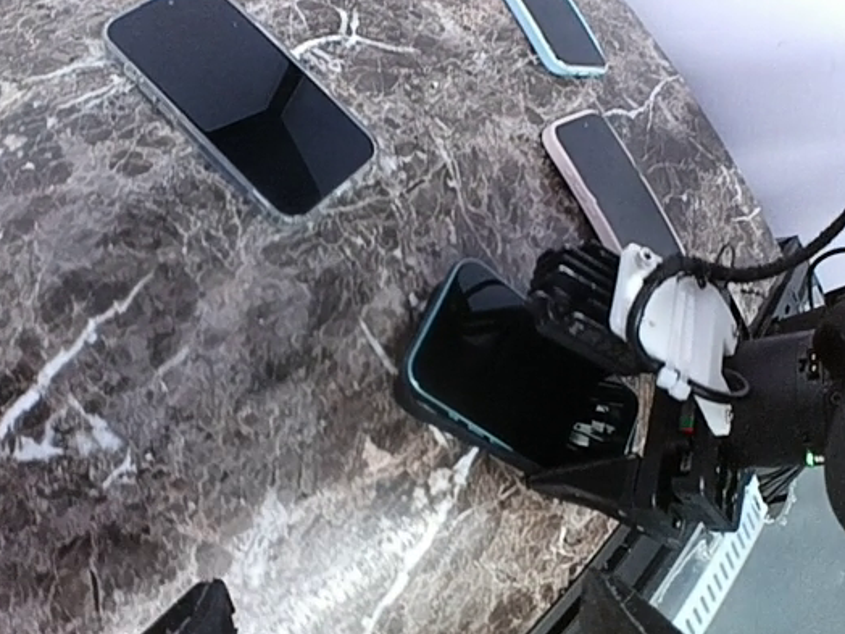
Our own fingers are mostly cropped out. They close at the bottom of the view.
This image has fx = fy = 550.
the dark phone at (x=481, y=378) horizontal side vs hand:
Right
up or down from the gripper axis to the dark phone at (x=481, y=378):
Down
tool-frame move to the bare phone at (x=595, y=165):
Right 13.3 centimetres, up 3.9 centimetres, forward 30.1 centimetres
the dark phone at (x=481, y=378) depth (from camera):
25.2 centimetres
